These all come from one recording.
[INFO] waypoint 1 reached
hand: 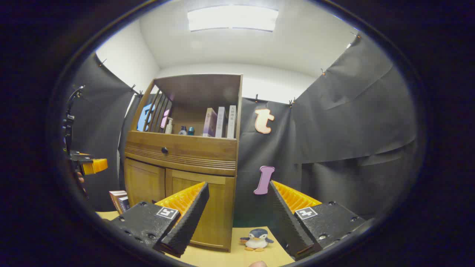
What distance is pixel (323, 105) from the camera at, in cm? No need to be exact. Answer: Around 66 centimetres
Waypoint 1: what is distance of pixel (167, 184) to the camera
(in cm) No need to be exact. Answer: Around 37 centimetres
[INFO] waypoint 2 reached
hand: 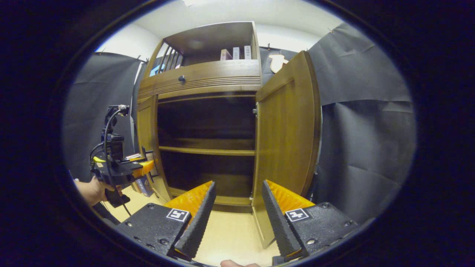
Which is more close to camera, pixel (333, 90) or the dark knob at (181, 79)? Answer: The dark knob at (181, 79)
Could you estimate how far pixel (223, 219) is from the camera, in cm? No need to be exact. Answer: Around 42 centimetres
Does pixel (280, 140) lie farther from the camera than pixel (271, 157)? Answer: No
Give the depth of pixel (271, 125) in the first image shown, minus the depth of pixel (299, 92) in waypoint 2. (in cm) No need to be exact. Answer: 100 centimetres
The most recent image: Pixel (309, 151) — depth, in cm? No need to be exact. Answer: Around 10 centimetres
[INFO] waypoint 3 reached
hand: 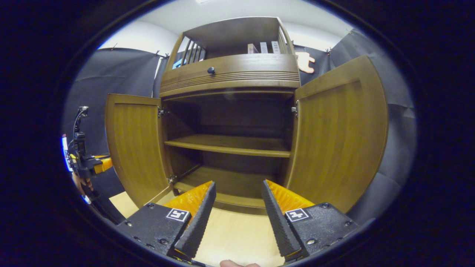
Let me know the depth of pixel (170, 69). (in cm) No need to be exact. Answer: Around 42 centimetres
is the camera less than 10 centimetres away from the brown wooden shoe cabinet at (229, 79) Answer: No
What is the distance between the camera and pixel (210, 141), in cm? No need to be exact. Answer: Around 54 centimetres
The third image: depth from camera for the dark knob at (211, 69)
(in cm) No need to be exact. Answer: Around 32 centimetres
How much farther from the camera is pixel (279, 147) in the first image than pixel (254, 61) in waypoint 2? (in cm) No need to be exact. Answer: 70 centimetres
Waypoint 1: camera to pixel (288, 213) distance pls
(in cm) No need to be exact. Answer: Around 7 centimetres
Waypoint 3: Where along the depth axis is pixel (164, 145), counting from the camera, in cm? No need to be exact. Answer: Around 48 centimetres
